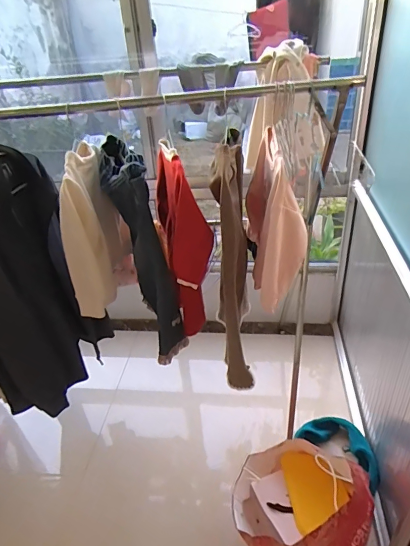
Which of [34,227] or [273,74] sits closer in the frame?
[34,227]

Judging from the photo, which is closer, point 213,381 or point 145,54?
point 145,54

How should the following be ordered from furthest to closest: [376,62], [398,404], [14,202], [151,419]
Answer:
[151,419]
[376,62]
[398,404]
[14,202]

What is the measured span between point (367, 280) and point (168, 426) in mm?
1476

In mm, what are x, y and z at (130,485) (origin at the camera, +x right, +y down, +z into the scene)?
(-413, 1168, 2185)

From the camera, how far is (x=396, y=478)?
1226mm

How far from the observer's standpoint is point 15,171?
1.087 m

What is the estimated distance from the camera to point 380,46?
1334 mm

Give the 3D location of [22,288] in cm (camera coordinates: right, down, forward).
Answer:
(-53.1, 4.5, 115.8)

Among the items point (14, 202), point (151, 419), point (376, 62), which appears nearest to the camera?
point (14, 202)

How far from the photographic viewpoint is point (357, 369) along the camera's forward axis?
1656mm

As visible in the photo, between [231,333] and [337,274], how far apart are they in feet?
3.249

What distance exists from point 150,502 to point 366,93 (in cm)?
234.9

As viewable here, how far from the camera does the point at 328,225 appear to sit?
2733 millimetres

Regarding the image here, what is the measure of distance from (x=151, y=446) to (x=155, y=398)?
304 mm

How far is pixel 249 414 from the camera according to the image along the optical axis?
253.2 cm

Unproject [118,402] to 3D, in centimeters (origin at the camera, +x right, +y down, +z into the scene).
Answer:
(-43.2, 65.0, 199.4)

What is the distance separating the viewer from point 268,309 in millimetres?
1047

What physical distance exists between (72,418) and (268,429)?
122.1cm

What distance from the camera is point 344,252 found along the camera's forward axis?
72.09 inches

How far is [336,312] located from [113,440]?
4.319ft

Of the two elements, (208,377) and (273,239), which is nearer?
(273,239)

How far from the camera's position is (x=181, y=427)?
243.1 cm
